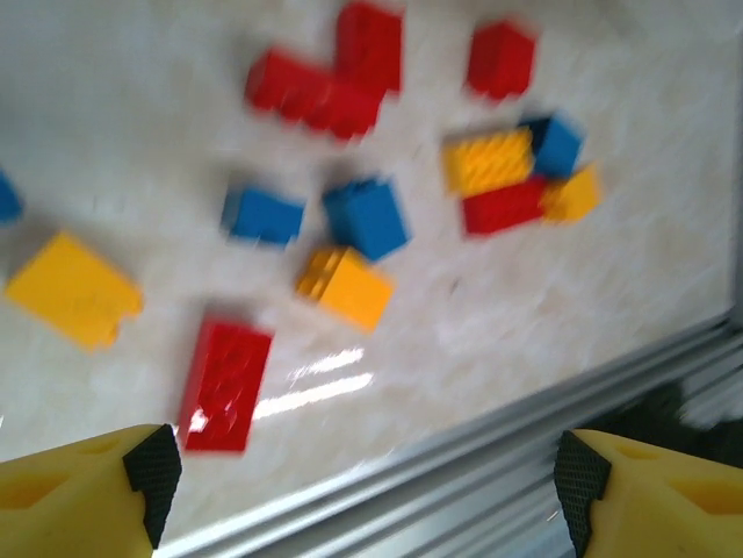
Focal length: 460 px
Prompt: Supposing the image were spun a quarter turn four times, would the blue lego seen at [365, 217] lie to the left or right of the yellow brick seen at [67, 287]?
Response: right

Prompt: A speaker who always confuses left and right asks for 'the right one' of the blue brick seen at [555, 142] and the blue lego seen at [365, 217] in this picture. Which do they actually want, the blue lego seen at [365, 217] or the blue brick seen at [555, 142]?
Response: the blue lego

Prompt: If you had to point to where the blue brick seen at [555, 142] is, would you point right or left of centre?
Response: right

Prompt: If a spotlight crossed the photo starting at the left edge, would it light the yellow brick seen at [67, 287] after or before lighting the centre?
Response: before

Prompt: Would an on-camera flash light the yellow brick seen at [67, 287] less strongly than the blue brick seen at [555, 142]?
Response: no

